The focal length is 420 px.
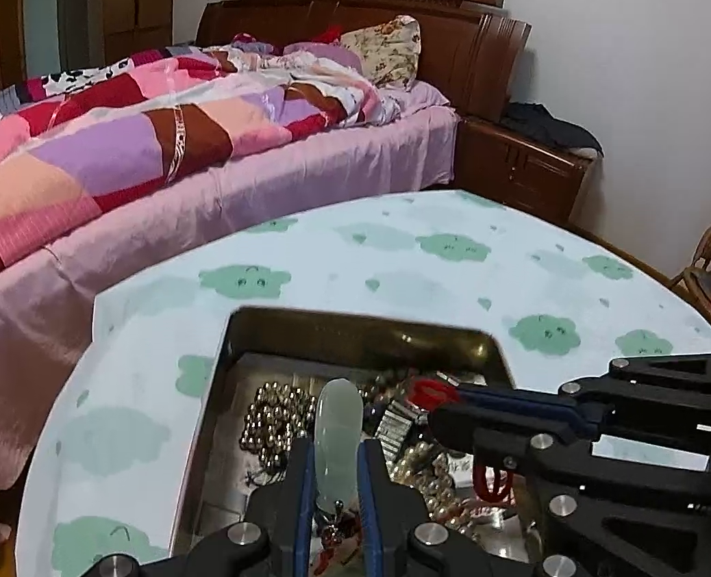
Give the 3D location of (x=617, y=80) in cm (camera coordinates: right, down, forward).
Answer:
(110.2, -91.5, 137.0)

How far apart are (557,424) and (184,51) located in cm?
237.8

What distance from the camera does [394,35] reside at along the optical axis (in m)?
1.553

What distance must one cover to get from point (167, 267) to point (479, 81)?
1618 millimetres

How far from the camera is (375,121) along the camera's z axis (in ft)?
4.174

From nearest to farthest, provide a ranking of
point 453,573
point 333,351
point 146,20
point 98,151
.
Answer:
point 453,573, point 333,351, point 98,151, point 146,20

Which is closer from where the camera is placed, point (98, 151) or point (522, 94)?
point (98, 151)

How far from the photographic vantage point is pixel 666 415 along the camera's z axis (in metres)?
0.105

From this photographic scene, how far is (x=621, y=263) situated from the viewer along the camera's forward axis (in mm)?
411

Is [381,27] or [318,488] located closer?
[318,488]

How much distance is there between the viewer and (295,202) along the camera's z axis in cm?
98.3

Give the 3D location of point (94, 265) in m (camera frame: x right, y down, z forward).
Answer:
(-0.437, -0.052, 0.615)

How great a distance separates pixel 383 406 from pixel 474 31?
175.3 cm

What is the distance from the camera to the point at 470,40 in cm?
147.9

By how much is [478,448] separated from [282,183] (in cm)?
88.6

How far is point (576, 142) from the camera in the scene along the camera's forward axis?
1.421 metres

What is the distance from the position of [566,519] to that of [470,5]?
199.4 cm

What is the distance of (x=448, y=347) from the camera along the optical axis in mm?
233

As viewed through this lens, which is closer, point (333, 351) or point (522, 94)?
point (333, 351)

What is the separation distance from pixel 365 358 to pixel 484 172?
150.3 centimetres

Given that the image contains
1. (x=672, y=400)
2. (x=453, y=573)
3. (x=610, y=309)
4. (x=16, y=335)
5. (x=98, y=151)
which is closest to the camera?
(x=453, y=573)

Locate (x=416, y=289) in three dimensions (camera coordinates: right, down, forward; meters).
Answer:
(0.046, 0.001, 0.322)

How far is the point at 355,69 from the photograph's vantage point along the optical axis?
1.490 m
